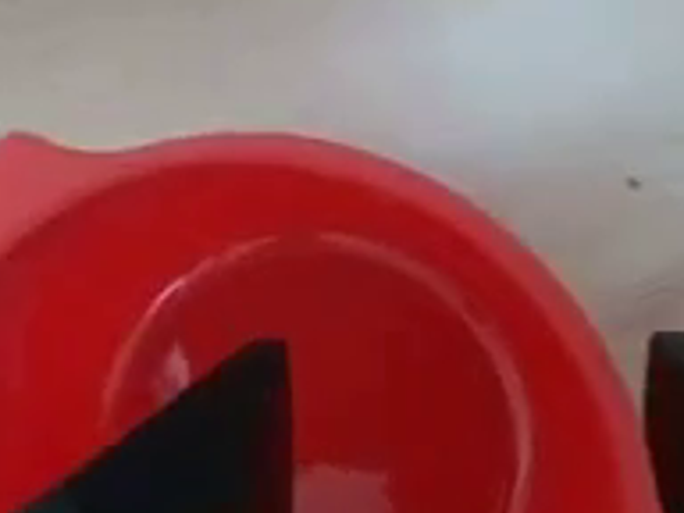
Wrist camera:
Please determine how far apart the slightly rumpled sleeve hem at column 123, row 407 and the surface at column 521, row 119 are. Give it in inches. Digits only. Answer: not found
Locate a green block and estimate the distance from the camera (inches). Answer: not in this picture
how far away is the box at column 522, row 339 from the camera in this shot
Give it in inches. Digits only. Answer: no box visible
